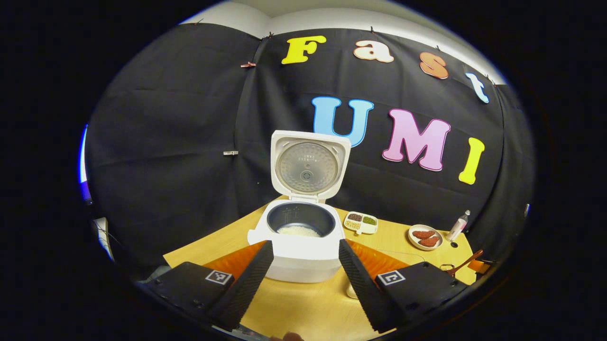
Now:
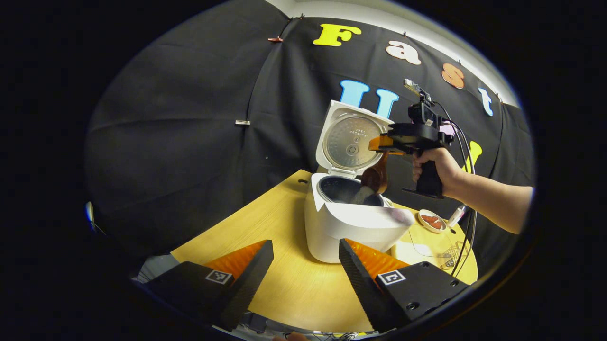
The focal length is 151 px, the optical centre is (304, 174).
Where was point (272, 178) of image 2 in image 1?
[265, 200]
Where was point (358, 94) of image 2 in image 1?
[330, 110]
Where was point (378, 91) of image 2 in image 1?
[351, 102]
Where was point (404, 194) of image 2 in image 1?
[396, 208]
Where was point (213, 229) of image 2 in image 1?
[194, 245]
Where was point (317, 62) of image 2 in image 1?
[288, 83]
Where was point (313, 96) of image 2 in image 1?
[289, 119]
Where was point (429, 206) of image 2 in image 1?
[428, 219]
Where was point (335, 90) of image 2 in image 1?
[308, 110]
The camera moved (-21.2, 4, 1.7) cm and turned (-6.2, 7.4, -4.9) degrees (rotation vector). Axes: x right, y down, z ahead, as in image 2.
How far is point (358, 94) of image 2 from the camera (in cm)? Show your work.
Same point in image 1: (330, 110)
Lens distortion: too large to triangulate
Depth by eye ≈ 68.7 cm
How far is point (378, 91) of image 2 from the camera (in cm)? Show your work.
Same point in image 1: (351, 102)
Lens distortion: too large to triangulate
Depth by eye ≈ 64.2 cm
